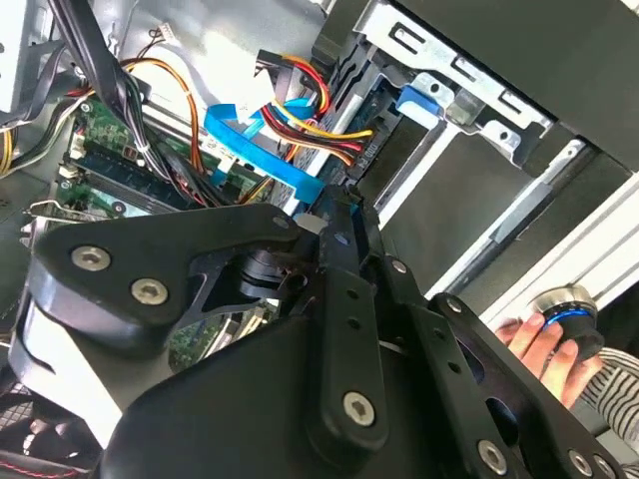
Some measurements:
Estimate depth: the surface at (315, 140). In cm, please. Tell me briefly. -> Somewhere near 16.4 cm.
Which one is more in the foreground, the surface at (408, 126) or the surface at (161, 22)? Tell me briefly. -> Going with the surface at (408, 126).
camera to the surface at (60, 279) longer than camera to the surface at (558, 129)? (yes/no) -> no
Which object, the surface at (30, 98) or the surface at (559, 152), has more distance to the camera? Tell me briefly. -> The surface at (30, 98) is the farther one.
